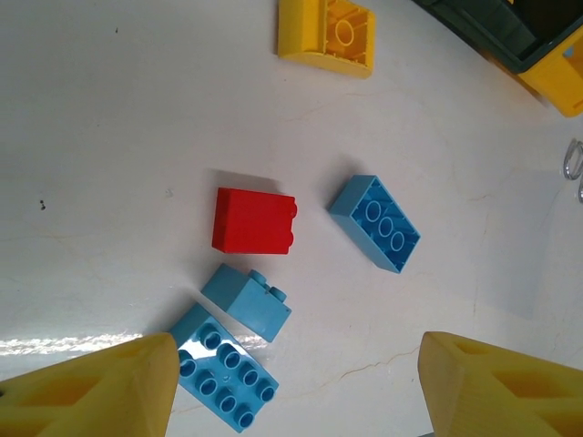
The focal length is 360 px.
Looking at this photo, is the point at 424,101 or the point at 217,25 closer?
the point at 217,25

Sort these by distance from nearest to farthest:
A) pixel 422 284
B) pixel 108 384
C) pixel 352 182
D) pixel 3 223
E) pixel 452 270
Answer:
1. pixel 108 384
2. pixel 3 223
3. pixel 352 182
4. pixel 422 284
5. pixel 452 270

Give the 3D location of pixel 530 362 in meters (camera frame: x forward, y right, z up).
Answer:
(0.071, 0.048, -0.029)

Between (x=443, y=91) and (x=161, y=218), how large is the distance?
23.4 cm

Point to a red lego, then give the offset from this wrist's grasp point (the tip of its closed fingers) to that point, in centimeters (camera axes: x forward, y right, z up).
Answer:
(256, 222), offset (8.8, -2.0, 3.3)

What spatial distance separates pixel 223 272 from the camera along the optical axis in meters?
0.183

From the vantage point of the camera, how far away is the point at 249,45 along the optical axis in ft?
0.605

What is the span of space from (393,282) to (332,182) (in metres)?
0.100

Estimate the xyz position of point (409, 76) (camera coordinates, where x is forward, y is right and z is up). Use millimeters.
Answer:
(256, 84, 101)

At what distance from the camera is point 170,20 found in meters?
0.162

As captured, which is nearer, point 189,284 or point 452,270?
point 189,284

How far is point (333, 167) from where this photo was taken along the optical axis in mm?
226

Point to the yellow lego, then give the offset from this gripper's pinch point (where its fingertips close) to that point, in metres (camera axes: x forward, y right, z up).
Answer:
(326,36), offset (0.099, 0.017, 0.133)

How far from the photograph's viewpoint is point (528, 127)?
0.367 meters

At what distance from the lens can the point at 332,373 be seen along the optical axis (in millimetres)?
247

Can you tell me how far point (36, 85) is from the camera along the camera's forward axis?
13.7 cm

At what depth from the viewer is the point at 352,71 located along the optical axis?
0.689 feet

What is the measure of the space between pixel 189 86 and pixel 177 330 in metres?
0.118

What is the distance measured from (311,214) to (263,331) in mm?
79
